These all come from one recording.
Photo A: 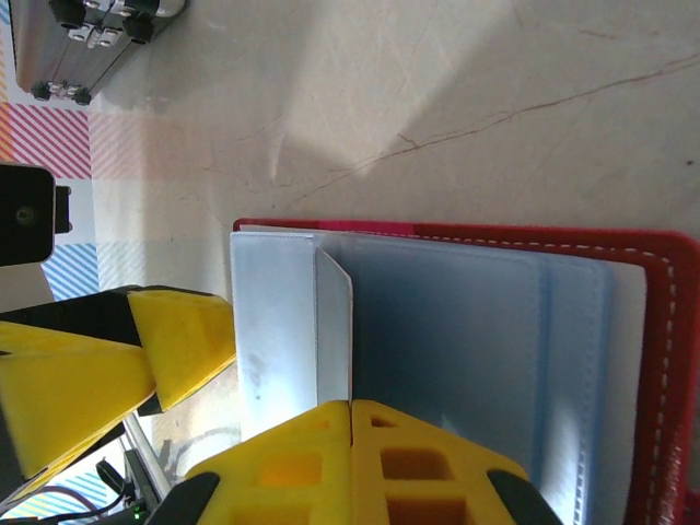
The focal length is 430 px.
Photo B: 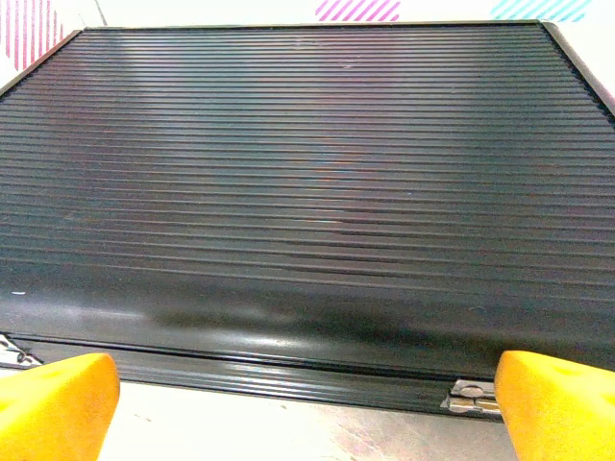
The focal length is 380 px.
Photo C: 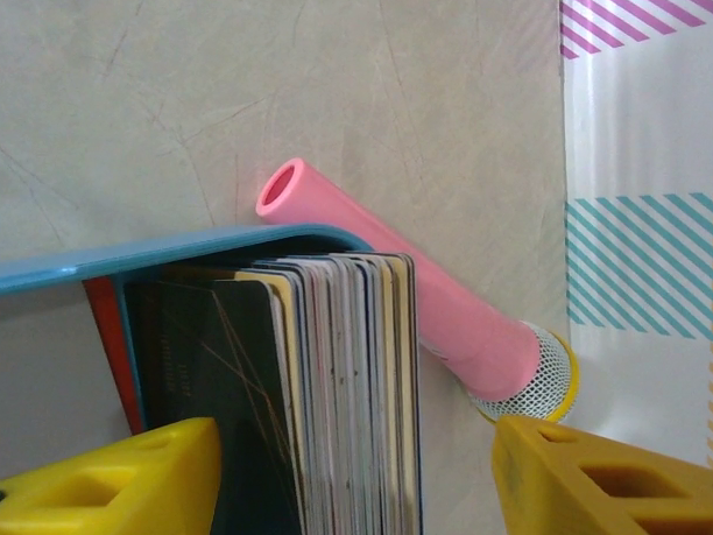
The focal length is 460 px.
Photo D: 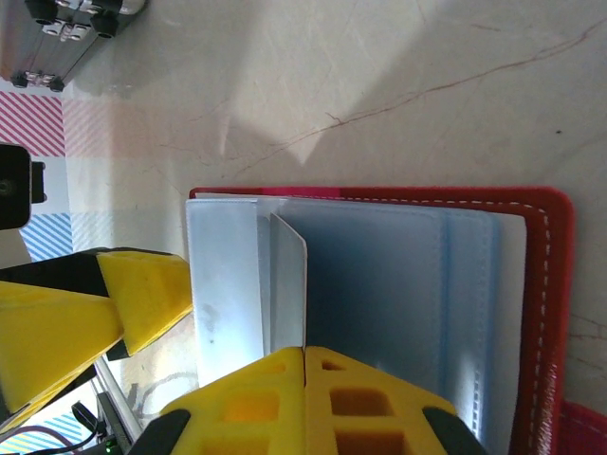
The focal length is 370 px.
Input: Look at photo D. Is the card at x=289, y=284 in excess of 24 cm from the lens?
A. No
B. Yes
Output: A
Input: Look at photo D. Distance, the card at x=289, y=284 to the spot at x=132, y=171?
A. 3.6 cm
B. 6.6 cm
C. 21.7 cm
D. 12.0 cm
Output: C
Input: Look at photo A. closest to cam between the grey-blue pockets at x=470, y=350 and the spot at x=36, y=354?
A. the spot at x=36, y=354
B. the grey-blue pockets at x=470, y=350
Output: B
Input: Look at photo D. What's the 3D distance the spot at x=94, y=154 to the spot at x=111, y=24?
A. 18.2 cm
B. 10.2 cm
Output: A
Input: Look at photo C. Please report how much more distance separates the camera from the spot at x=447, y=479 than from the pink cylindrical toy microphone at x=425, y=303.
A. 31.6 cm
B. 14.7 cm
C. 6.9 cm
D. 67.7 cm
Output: C
